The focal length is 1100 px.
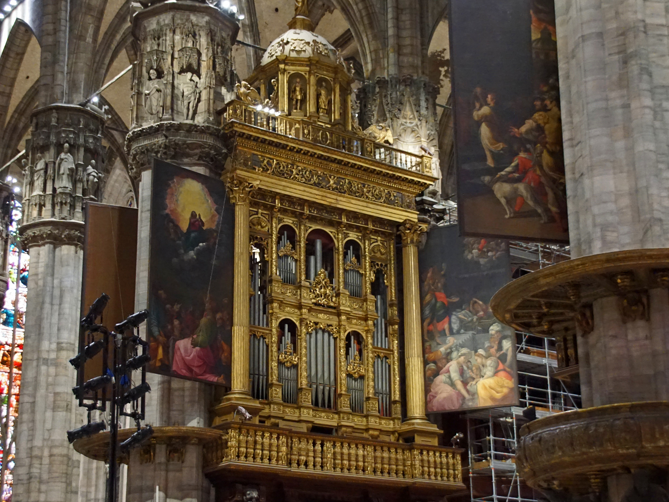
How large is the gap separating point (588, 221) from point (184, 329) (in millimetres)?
8073

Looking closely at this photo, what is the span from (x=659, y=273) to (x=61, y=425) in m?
14.5

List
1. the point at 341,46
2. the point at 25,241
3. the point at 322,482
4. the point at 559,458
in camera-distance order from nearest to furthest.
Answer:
the point at 559,458
the point at 322,482
the point at 25,241
the point at 341,46

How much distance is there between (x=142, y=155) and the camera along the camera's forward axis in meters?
17.7

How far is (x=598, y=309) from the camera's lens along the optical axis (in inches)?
373

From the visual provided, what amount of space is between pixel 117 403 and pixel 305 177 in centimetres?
908

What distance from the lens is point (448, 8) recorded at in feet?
37.6

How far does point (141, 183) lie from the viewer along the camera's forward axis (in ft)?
57.2

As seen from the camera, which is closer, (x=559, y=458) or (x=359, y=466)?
(x=559, y=458)

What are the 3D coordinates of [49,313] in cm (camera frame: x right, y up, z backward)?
(-555, -122, -2143)

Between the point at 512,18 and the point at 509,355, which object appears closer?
the point at 512,18

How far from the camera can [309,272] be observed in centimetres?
1849

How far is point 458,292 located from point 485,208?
8.35m

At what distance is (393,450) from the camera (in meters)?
17.7

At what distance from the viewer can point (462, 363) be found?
18.6 m

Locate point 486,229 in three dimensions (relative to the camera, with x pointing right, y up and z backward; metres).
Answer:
(1.49, 0.22, -10.79)

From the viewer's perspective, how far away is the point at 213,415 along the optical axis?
16655mm

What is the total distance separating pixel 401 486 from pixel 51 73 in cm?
1116

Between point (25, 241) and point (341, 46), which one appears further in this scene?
point (341, 46)

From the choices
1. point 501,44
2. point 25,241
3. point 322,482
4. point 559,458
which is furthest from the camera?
point 25,241

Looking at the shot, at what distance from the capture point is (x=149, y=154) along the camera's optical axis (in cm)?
1762

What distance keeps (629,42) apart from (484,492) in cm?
1216

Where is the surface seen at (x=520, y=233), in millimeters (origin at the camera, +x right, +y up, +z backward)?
(1806, 170, -10701)
